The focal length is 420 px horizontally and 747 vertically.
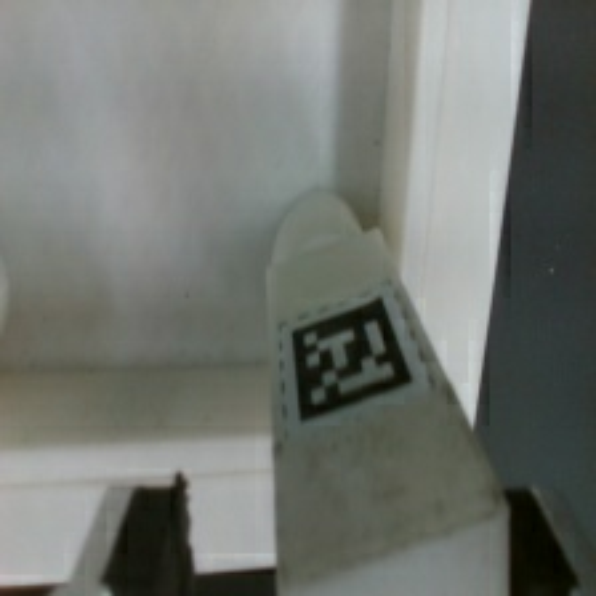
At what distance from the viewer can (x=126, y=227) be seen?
135 mm

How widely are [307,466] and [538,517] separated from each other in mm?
42

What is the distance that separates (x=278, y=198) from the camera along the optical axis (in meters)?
0.138

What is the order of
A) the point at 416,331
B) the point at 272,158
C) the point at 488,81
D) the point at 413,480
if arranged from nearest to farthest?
the point at 413,480, the point at 416,331, the point at 488,81, the point at 272,158

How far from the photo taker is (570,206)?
151mm

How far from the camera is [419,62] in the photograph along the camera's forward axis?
0.349 feet

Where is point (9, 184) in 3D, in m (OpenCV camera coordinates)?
(-0.090, -0.019, 0.129)

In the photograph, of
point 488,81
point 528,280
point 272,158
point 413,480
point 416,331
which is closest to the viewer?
point 413,480

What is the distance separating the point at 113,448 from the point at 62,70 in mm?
64

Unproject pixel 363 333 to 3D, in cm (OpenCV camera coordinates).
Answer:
(1.3, 0.5, 8.6)

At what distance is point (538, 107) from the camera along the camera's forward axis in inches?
5.59

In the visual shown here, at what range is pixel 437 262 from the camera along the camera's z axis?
11.9 centimetres

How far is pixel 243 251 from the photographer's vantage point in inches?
5.55

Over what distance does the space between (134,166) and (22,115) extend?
32 millimetres

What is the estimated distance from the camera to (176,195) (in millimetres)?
135

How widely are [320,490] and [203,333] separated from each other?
0.090 metres

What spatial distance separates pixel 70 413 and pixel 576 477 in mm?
196

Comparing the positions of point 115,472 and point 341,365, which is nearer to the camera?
point 341,365

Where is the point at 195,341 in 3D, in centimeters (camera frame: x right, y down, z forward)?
(-3.7, 1.0, 14.6)

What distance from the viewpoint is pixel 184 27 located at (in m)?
0.124

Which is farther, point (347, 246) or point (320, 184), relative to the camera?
point (320, 184)

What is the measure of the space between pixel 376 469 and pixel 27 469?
0.109 meters

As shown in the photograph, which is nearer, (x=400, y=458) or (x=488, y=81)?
(x=400, y=458)
